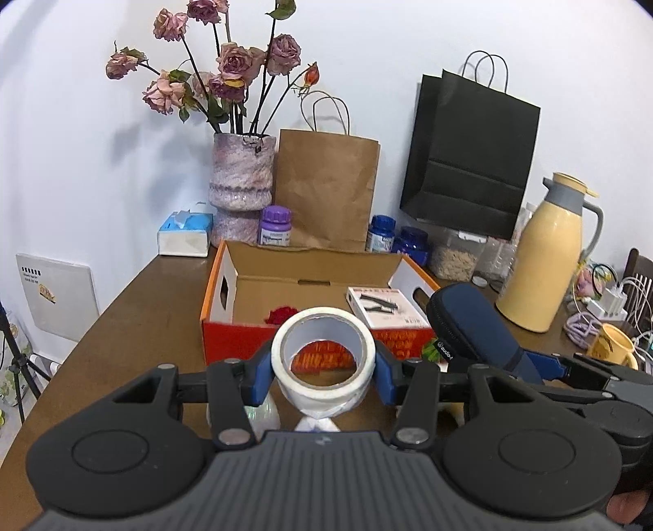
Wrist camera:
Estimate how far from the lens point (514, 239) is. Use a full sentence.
The camera is separated from point (514, 239) by 0.68 m.

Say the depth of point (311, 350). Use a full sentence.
In camera coordinates, point (311, 350) has a depth of 0.32 m.

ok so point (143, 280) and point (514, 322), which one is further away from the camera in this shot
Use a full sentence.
Between point (514, 322) and point (143, 280), the one that lies farther from the camera is point (514, 322).

